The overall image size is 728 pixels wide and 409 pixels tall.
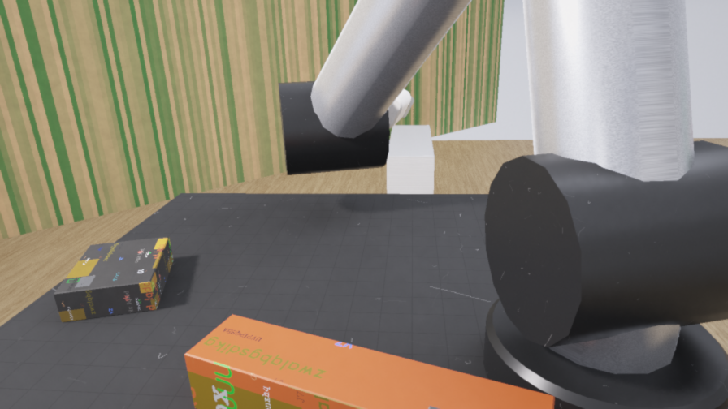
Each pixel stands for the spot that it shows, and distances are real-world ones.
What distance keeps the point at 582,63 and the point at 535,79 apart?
0.031m

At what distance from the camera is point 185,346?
1.140 feet

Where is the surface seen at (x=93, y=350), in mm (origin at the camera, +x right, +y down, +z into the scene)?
(-195, 105, 347)

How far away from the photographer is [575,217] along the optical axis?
217 millimetres

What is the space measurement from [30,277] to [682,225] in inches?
111.92

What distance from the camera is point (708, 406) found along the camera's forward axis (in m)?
0.237

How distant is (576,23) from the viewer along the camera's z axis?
0.239 m

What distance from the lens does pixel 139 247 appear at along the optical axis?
0.444 meters

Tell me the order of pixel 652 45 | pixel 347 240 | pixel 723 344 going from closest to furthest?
pixel 652 45
pixel 347 240
pixel 723 344

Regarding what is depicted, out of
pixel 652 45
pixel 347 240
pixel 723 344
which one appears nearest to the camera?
pixel 652 45

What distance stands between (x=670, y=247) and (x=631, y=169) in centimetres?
4.0

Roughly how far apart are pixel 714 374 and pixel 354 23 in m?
0.350

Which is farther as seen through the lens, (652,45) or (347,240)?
(347,240)

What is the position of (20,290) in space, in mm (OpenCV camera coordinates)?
(-1616, 407, 2265)

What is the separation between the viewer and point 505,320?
0.306 meters

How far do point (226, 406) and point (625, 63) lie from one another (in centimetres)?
27.8

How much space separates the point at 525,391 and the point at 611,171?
4.59 inches

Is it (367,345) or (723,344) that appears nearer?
(367,345)

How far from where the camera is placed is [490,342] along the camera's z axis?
11.52 inches

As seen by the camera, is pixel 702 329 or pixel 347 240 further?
pixel 347 240

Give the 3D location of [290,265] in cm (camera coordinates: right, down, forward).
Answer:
(-7.0, 5.9, 46.0)

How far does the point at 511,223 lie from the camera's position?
27.4 cm

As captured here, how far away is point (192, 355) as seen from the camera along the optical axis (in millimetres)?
275
